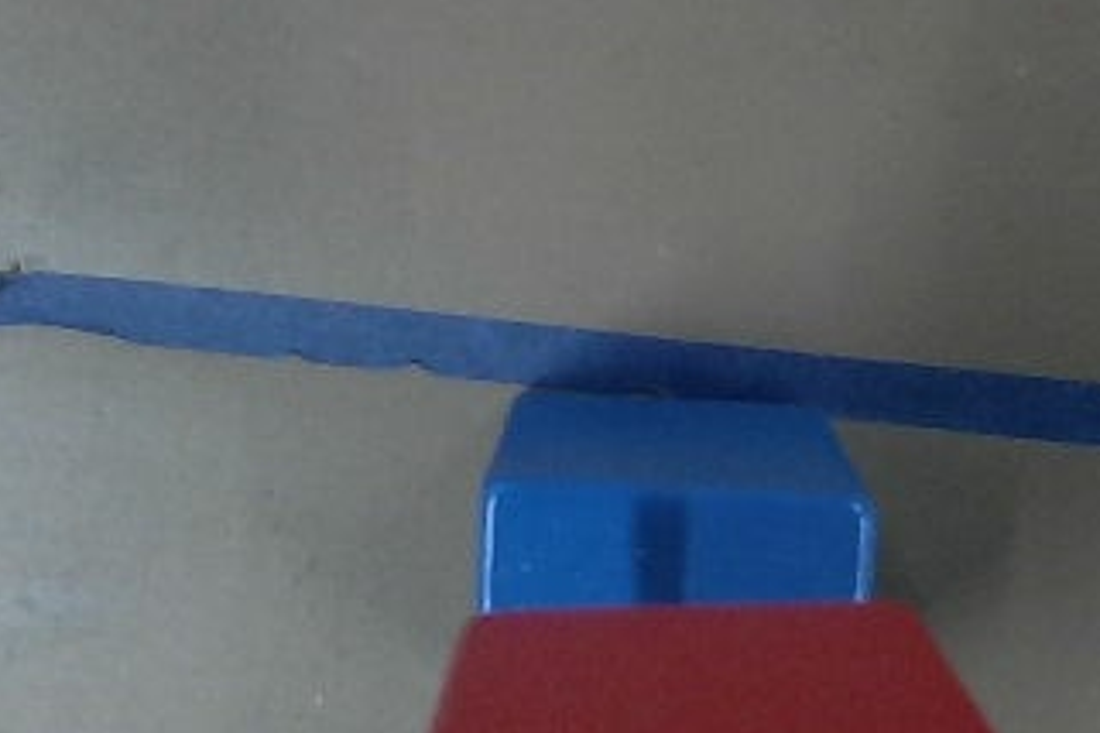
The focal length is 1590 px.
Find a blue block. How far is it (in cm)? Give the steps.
Location: (618, 498)
Endpoints: (484, 501), (868, 501)
Apparent size = 868 - 484 = 384 px
Physical size ~ 4.8 cm
Depth = focal length * physical size / apparent size = 1590 * 4.8 / 384 = 19.9 cm
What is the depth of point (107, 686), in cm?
25.7
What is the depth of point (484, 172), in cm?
23.9
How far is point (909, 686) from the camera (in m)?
0.150
